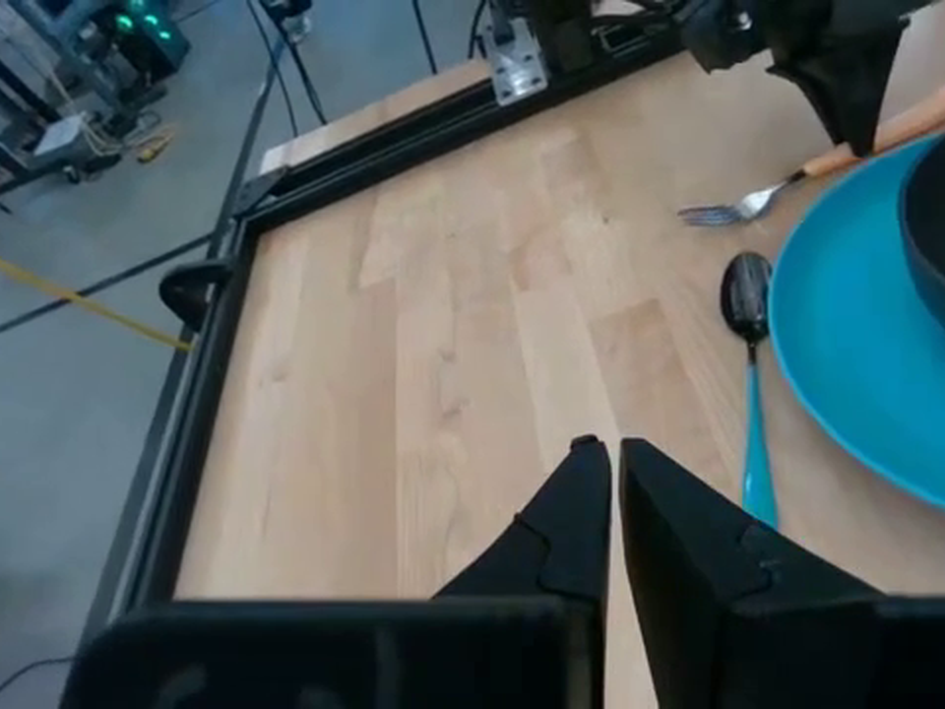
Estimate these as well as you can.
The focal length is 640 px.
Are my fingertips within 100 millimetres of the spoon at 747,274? No
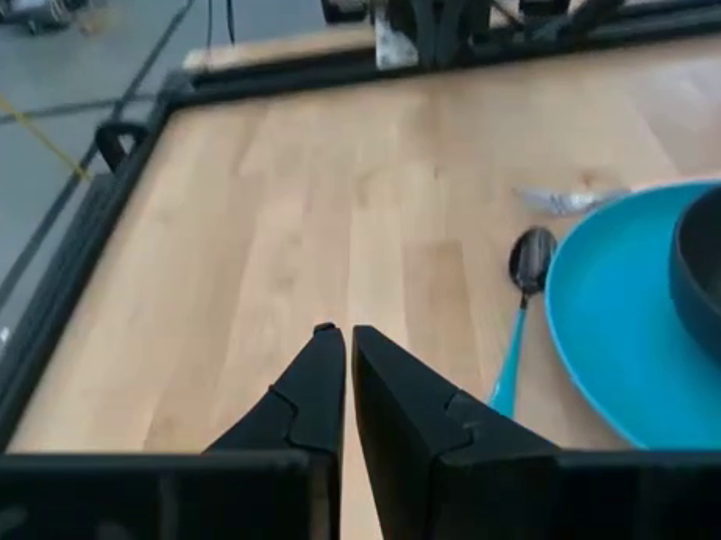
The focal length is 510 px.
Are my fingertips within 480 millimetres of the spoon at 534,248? Yes
